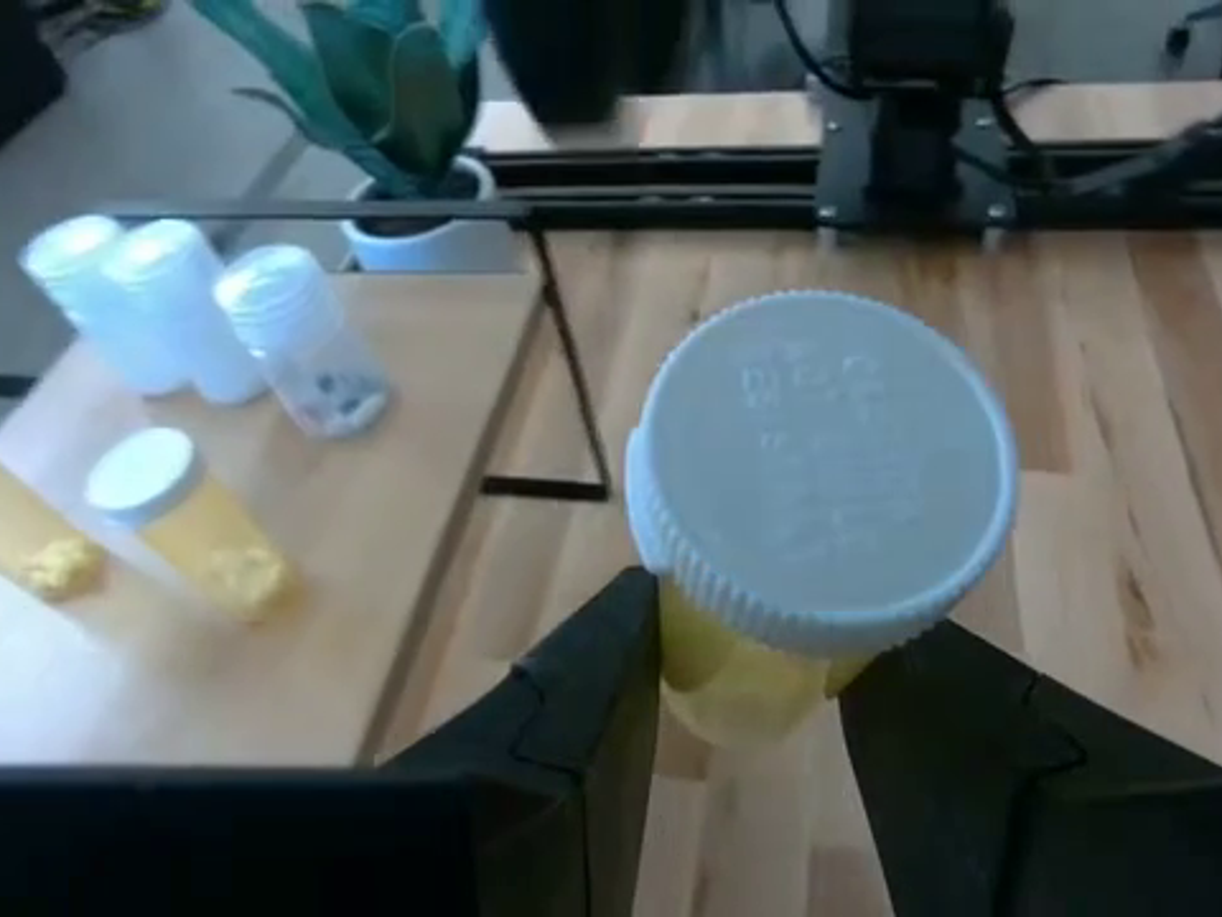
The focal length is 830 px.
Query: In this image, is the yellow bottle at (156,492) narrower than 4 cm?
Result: Yes.
